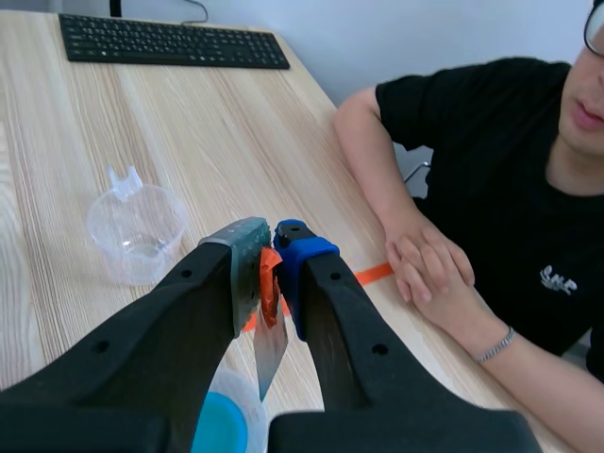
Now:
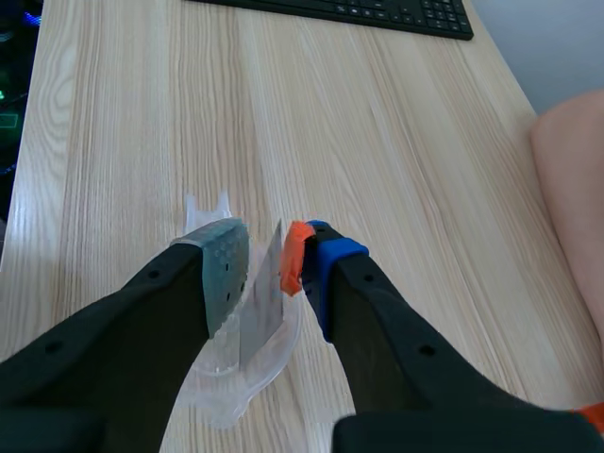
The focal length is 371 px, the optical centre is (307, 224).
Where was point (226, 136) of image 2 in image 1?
[124, 146]
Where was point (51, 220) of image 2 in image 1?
[10, 209]
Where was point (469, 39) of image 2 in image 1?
[287, 68]
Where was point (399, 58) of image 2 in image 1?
[239, 85]
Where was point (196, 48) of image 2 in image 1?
[90, 93]
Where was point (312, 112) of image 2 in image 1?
[182, 126]
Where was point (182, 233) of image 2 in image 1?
[106, 205]
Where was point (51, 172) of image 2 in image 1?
[2, 181]
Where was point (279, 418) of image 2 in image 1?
hidden
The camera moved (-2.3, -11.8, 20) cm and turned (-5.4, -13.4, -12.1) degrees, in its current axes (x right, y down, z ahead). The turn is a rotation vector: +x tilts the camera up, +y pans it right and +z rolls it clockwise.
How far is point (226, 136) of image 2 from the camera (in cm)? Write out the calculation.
Same point in image 1: (124, 146)
Lens distortion: small
Corrected for the turn = (124, 146) rotated by (5.4, 13.4, 12.1) degrees = (241, 90)
Disparity in y = 90 - 136 = -46 px
Pixels from centre = 90 - 224 = -134 px
Depth = (focal length * move down - pixels from centre * move ahead) / disparity = (371 * (-11.8) - (-134) * 20) / (-46) = (-4377.8 - (-2680)) / (-46) = -1697.8 / (-46) = 36.9 cm
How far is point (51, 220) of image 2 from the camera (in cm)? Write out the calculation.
Same point in image 1: (10, 209)
Lens distortion: small
Corrected for the turn = (10, 209) rotated by (5.4, 13.4, 12.1) degrees = (140, 132)
Disparity in x = 140 - 51 = 89 px
Pixels from centre = 140 - 307 = -167 px
Depth = (focal length * move right - pixels from centre * move ahead) / disparity = (371 * (-2.3) - (-167) * 20) / 89 = (-853.3 - (-3340)) / 89 = 2486.7 / 89 = 27.9 cm
